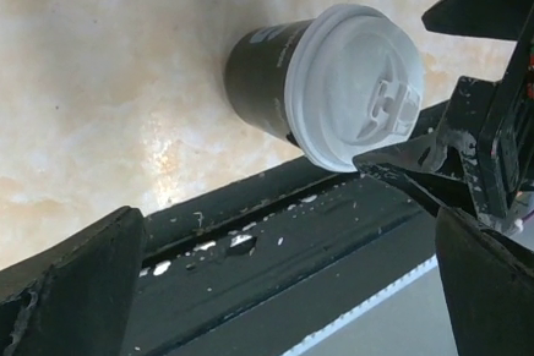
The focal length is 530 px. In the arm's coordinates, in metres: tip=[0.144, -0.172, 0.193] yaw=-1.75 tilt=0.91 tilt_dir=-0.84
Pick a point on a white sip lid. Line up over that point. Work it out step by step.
White sip lid: pixel (353, 96)
Going straight down, the gripper lands at: (81, 135)
Gap right in the picture ≈ 0.107 m
Gap up in the picture ≈ 0.022 m
Picture right, in the arm's axes = (cos(yaw), sin(yaw)) = (cos(-1.75), sin(-1.75)) = (-0.178, -0.984)
Picture up, in the arm's axes = (-sin(yaw), cos(yaw)) = (0.984, -0.178)
Move = gap right × picture right + gap up × picture up = 0.107 × (-0.178, -0.984) + 0.022 × (0.984, -0.178) = (0.003, -0.109) m
Target = tip + move = (0.144, -0.172) + (0.003, -0.109) = (0.147, -0.281) m
Length of the move = √(0.003² + (-0.109)²) = 0.109 m
Lined up before moving (within 0.02 m)? 0.109 ≥ 0.02, so no
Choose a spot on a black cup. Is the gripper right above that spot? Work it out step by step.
Black cup: pixel (262, 53)
Going straight down, the gripper lands at: (81, 135)
Gap right in the picture ≈ 0.087 m
Gap up in the picture ≈ 0.044 m
Picture right, in the arm's axes = (cos(yaw), sin(yaw)) = (cos(-1.75), sin(-1.75)) = (-0.178, -0.984)
Picture up, in the arm's axes = (-sin(yaw), cos(yaw)) = (0.984, -0.178)
Move = gap right × picture right + gap up × picture up = 0.087 × (-0.178, -0.984) + 0.044 × (0.984, -0.178) = (0.028, -0.093) m
Target = tip + move = (0.144, -0.172) + (0.028, -0.093) = (0.172, -0.265) m
Length of the move = √(0.028² + (-0.093)²) = 0.097 m
Lined up (within 0.02 m)? 0.097 ≥ 0.02, so no
